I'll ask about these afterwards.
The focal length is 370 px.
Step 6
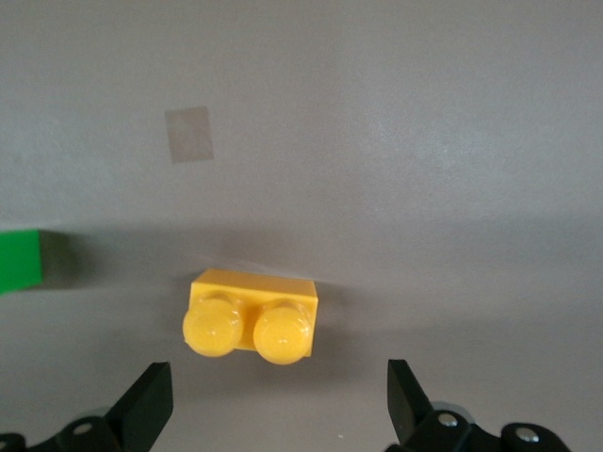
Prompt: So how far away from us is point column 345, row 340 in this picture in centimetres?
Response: around 21.7 cm

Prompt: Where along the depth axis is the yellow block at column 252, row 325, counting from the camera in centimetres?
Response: around 17.8 cm

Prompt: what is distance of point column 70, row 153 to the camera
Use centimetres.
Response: around 20.1 cm

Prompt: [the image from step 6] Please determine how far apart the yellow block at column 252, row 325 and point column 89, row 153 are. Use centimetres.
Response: around 13.2 cm

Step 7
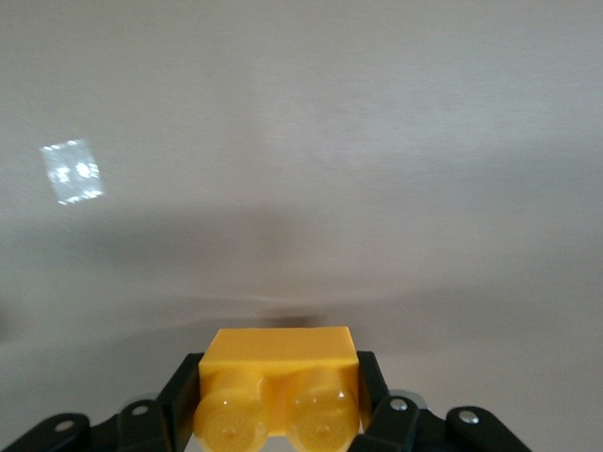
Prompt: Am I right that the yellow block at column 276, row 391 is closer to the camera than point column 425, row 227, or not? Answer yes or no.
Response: yes

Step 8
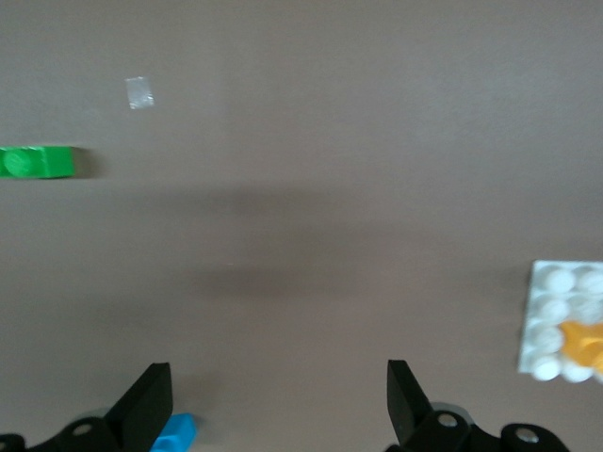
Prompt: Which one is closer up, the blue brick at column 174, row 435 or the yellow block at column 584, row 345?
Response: the yellow block

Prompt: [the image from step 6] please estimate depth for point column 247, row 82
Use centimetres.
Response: around 20.4 cm

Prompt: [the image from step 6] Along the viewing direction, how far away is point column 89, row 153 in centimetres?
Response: around 20.2 cm

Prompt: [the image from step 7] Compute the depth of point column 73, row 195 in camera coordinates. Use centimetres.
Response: around 19.1 cm

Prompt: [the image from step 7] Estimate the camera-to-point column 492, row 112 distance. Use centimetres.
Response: around 19.7 cm

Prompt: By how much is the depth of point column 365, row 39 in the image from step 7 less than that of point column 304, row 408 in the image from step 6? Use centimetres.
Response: 2.9 cm

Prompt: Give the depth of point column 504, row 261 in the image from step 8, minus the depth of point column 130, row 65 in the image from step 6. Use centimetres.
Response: 17.5 cm

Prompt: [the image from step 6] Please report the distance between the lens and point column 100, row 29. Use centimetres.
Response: around 19.7 cm

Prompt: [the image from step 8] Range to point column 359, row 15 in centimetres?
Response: around 33.8 cm

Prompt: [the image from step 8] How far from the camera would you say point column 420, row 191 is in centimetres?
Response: around 36.7 cm

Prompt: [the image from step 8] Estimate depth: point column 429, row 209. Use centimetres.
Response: around 37.0 cm

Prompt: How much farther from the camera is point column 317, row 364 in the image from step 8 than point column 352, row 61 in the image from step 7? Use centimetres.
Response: 23.0 cm

